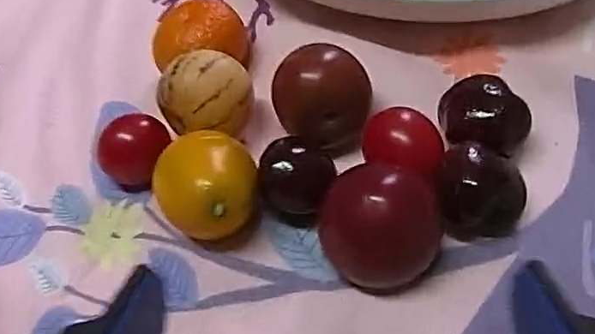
Q1. Sorting the yellow tomato located at (205, 184) and the striped pale melon by pixel row counted from the top, smallest first, which ends up first in the list: the striped pale melon or the yellow tomato located at (205, 184)? Answer in JSON.
A1. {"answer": "the striped pale melon"}

Q2. In pixel coordinates where y counts downward from the top row, which of the striped pale melon or the yellow tomato located at (205, 184) has the smaller y value? Answer in JSON.
A2. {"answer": "the striped pale melon"}

